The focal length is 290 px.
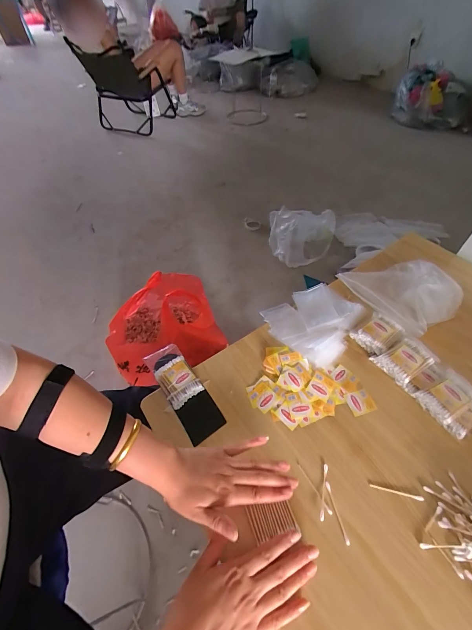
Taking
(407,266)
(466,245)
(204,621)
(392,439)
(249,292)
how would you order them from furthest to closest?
(249,292) → (466,245) → (407,266) → (392,439) → (204,621)

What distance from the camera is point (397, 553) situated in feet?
1.218

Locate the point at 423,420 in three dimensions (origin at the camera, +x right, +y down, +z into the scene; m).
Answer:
(0.301, 0.170, 0.472)

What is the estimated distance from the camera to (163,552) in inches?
31.00

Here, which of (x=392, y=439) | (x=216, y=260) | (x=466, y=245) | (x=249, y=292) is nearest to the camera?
(x=392, y=439)

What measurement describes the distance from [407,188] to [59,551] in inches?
91.26

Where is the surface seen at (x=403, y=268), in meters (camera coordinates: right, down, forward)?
(0.348, -0.096, 0.609)

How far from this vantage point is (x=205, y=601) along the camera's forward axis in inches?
12.40

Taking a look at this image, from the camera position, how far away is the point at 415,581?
354mm

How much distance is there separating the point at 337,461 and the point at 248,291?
940 mm

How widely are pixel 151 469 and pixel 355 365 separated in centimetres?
37.7

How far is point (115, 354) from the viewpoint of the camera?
0.798 m

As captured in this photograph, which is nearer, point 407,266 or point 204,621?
point 204,621

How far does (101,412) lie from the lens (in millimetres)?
357

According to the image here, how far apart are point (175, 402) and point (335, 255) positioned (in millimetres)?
1290

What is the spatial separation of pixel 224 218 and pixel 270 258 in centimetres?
45.3

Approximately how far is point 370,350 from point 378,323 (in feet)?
0.178

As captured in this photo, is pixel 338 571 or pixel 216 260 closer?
pixel 338 571

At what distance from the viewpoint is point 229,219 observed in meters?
1.743

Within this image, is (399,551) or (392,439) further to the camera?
(392,439)

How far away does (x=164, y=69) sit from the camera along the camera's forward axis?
2.012 m

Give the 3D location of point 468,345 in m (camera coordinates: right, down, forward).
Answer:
(0.425, 0.056, 0.538)

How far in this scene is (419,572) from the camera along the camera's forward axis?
359mm
